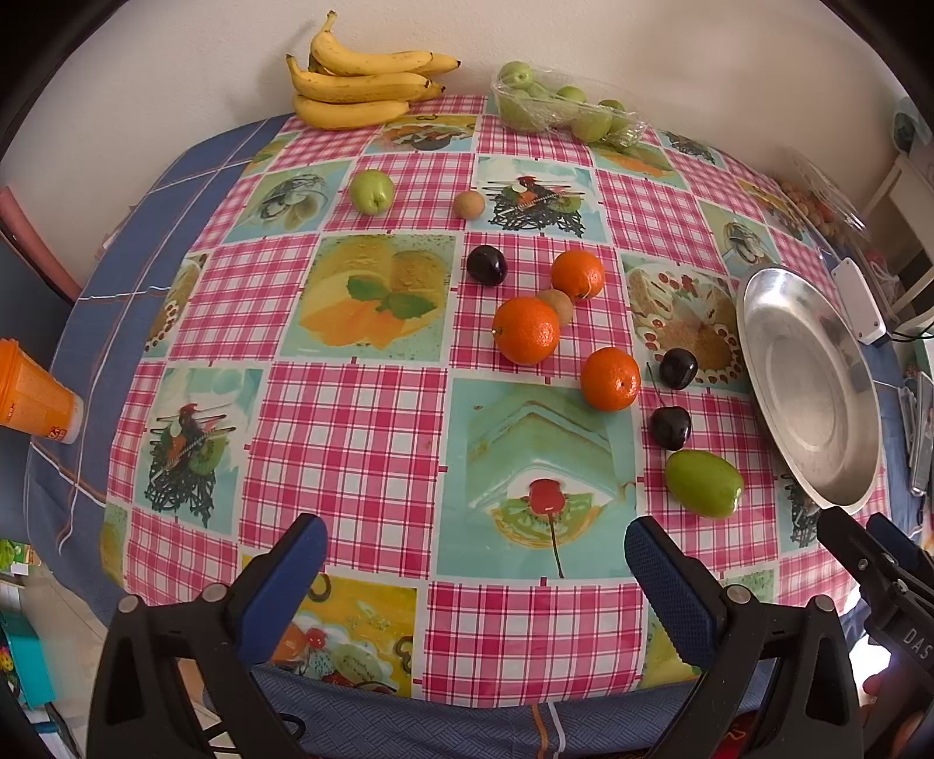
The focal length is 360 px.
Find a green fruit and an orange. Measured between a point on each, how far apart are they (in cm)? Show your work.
Green fruit: pixel (701, 480), depth ≈ 16.7 cm
Orange: pixel (523, 322), depth ≈ 18.8 cm
Offset in the image plane ≈ 13.1 cm
Depth offset = 18.8 − 16.7 = 2.1 cm
Total distance = √(offset in the image plane² + depth offset²) = √(13.1² + 2.1²) = 13.3 cm
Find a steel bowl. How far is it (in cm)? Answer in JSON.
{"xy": [780, 354], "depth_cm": 22.8}
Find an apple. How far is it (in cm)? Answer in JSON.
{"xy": [371, 191], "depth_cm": 23.6}
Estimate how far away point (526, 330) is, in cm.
18.8
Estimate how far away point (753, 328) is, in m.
0.231
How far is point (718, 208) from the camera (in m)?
0.287
